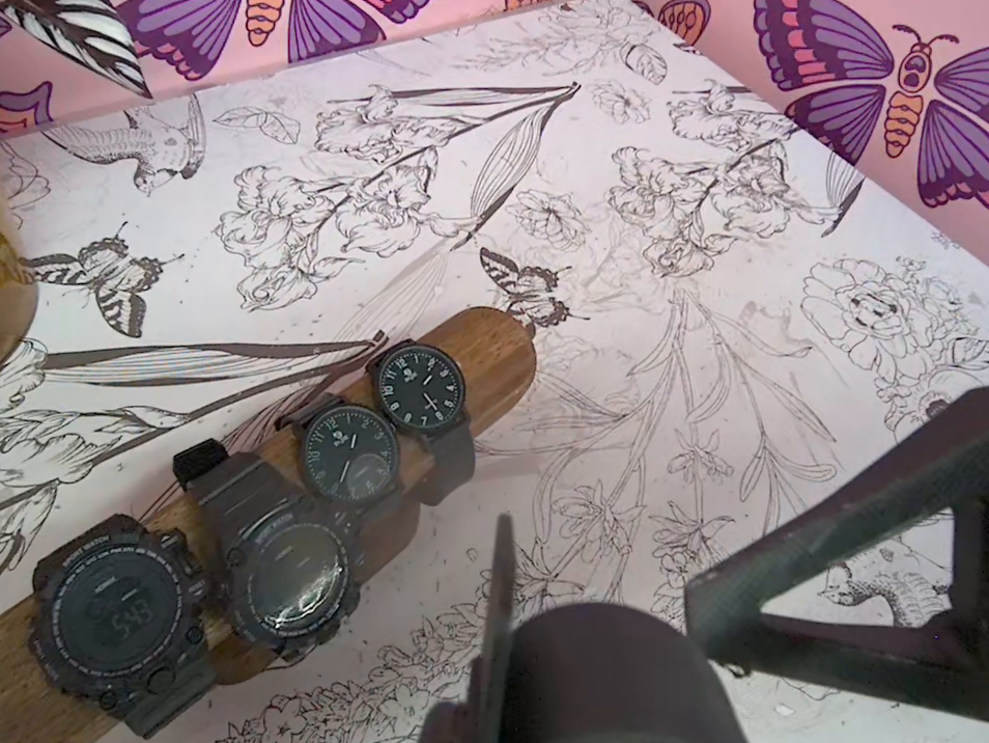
Q: In this picture, how far from the camera is the wooden stand at x=23, y=727?
A: 8.6 in
Q: Does a 2.4 in opening suffice to grasp the black watch at x=286, y=537 across its width? Yes or no?
A: yes
